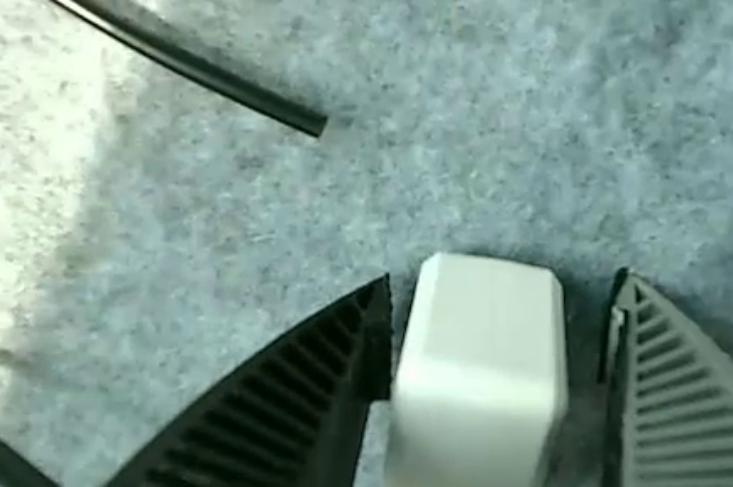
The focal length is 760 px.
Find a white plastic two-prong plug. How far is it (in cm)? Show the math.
Pixel: (473, 437)
Edge pixels: (389, 420), (549, 442)
Apparent span = sqrt((549 - 389)^2 + (442 - 420)^2) = 162 px
Real span: about 2.3 cm
Depth = focal length * real span / apparent span = 760 * 2.3 / 162 = 10.8 cm
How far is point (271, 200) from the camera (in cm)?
13.3
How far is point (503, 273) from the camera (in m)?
0.126
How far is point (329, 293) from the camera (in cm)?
13.8
